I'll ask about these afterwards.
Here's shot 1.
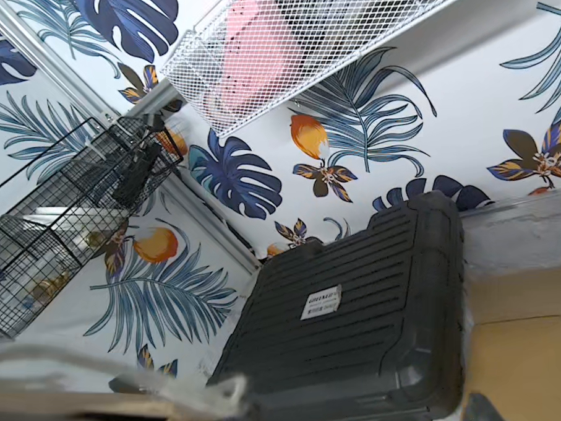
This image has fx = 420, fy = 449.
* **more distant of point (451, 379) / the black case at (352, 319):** The black case at (352, 319)
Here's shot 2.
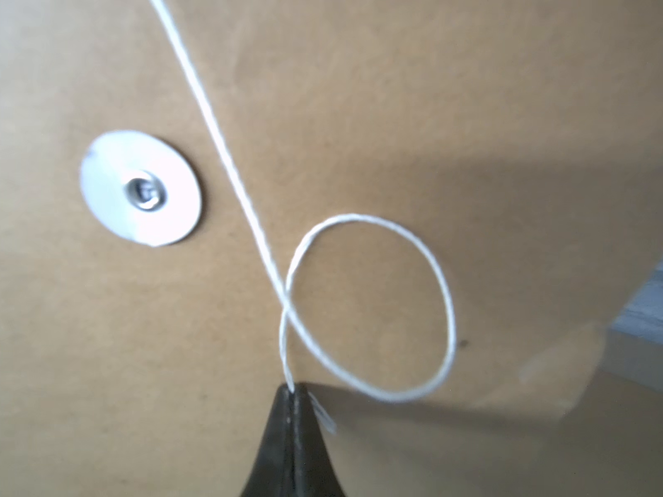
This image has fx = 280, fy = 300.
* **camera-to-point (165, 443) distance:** 112 millimetres
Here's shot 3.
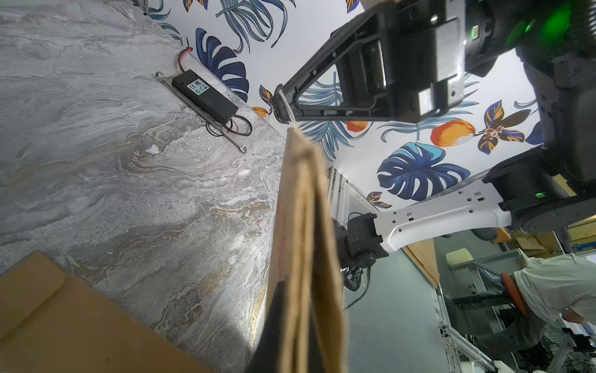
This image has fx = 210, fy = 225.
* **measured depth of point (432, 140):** 584 millimetres
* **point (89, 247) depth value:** 263 millimetres
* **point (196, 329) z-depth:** 289 millimetres
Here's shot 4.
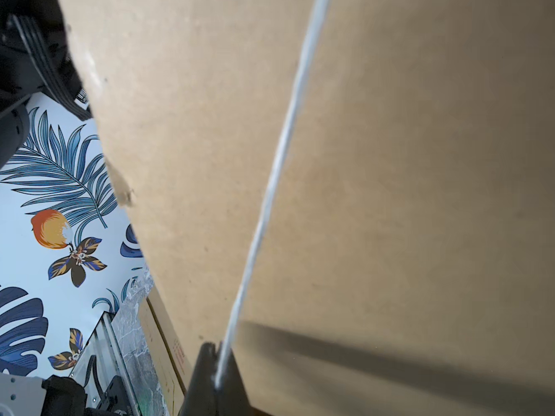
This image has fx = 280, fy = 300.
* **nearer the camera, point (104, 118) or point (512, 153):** Point (512, 153)
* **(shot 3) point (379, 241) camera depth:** 421 millimetres
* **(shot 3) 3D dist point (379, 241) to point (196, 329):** 344 millimetres
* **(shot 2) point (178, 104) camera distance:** 66 millimetres
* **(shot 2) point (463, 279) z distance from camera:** 94 millimetres
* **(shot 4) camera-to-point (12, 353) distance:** 494 millimetres
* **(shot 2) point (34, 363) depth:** 92 millimetres
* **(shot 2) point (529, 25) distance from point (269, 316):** 98 millimetres
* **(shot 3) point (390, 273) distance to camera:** 643 millimetres
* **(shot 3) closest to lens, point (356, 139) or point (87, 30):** Point (87, 30)
